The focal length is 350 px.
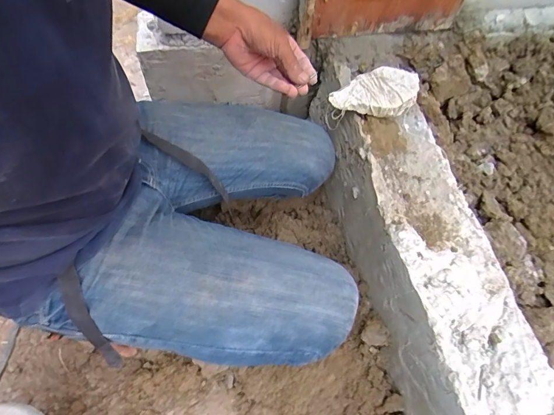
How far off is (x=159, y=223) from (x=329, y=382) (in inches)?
14.10

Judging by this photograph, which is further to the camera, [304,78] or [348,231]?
[348,231]

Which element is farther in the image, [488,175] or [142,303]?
[488,175]

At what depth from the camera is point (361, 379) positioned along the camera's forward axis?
0.548 meters

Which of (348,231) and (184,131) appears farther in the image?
(348,231)

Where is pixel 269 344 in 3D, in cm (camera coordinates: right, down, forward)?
(-1.1, 16.4, 42.3)

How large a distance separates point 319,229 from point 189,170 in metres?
0.288

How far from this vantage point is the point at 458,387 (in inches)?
16.16

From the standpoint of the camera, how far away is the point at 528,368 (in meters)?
0.426

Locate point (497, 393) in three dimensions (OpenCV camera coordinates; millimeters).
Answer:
(242, 206, 417)

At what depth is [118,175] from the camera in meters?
0.380

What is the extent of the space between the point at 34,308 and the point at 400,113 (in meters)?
0.565

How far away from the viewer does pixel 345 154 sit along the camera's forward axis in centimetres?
62.1

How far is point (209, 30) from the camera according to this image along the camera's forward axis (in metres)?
0.439

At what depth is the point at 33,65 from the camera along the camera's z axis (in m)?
0.206

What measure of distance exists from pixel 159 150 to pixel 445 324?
17.16 inches

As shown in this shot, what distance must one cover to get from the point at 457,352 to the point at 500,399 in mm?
59

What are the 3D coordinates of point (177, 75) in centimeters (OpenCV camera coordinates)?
(-19.1, -25.2, 66.1)

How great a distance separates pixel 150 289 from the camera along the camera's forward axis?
39.9 centimetres

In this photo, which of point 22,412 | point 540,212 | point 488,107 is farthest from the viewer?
point 488,107

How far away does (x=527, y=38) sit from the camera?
25.29 inches

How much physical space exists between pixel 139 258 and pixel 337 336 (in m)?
0.261

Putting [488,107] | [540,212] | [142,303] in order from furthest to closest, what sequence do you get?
[488,107] > [540,212] > [142,303]
